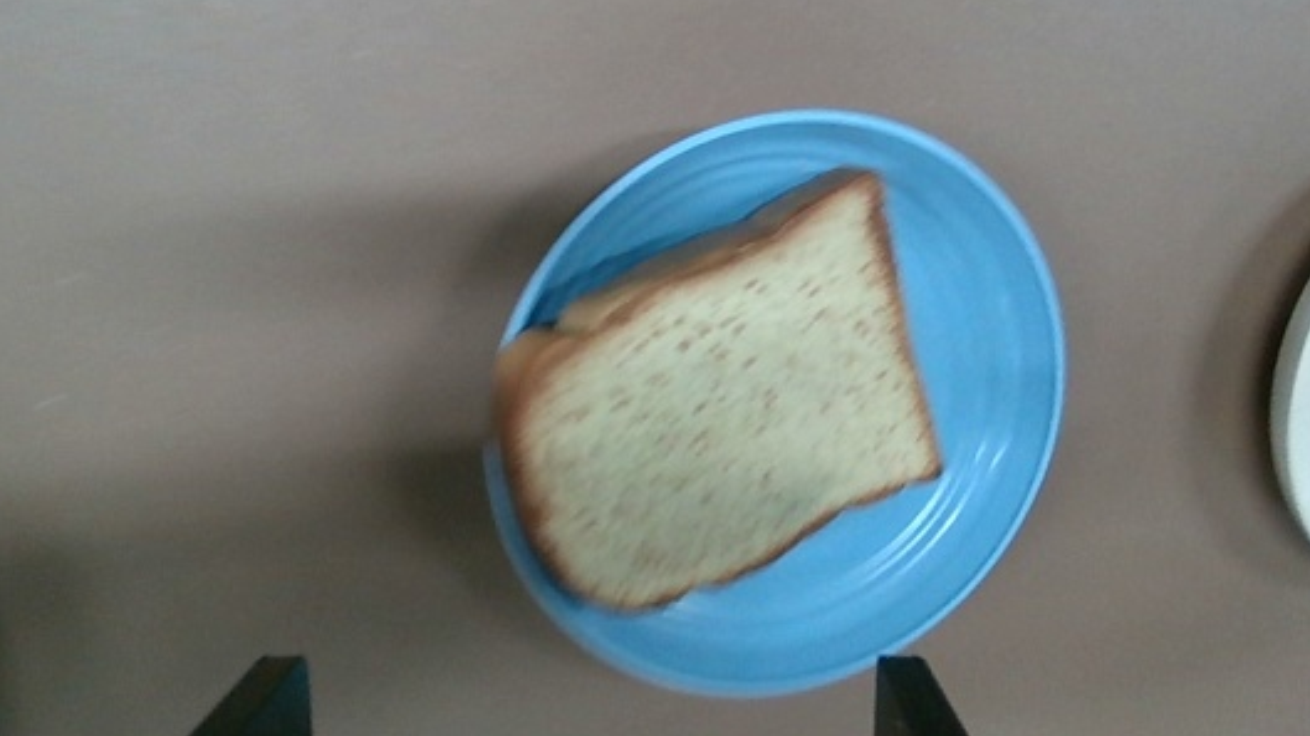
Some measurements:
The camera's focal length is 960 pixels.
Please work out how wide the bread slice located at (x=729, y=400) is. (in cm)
13.8 cm

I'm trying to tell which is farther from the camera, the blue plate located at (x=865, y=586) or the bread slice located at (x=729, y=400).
the blue plate

